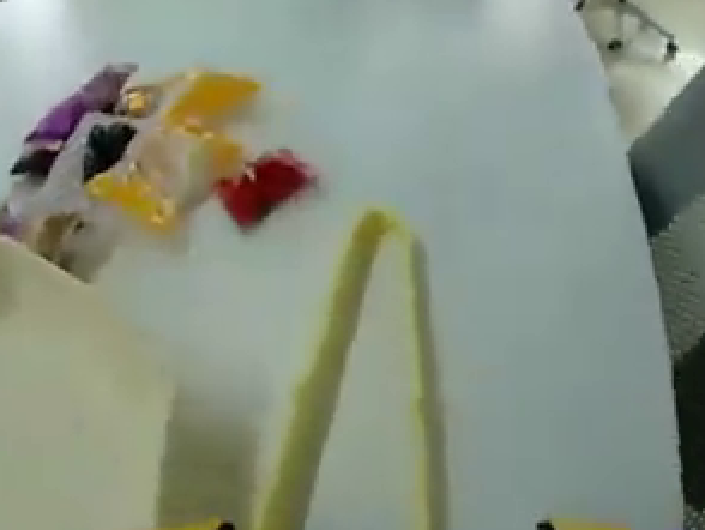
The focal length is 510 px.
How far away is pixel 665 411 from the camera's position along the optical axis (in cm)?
14.3

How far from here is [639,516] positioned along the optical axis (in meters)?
0.121

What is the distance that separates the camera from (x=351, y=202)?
0.723 ft

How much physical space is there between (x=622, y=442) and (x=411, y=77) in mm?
234

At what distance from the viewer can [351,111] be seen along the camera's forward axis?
0.270m

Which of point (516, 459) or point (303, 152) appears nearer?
point (516, 459)

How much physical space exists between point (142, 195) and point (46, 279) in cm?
5.9

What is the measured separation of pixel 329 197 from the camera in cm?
22.3

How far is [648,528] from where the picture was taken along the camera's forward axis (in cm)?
11.8

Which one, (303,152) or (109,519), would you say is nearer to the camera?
(109,519)

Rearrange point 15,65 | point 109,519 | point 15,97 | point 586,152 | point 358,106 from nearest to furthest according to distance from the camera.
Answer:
point 109,519 < point 586,152 < point 358,106 < point 15,97 < point 15,65

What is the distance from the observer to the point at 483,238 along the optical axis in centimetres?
20.1

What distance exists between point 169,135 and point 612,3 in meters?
3.087

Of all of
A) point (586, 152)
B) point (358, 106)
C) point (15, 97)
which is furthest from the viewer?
point (15, 97)

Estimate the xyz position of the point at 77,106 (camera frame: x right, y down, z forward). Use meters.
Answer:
(-0.167, -0.099, 0.267)

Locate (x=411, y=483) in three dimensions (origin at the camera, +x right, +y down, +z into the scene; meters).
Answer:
(0.017, 0.064, 0.138)

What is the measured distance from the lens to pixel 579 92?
0.907ft

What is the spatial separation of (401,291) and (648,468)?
0.352 ft

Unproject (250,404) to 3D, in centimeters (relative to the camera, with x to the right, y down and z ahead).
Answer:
(-3.4, 4.5, 16.0)

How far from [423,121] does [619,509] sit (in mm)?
205

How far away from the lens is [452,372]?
0.162 metres

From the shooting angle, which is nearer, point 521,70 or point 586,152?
point 586,152

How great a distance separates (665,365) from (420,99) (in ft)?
0.625
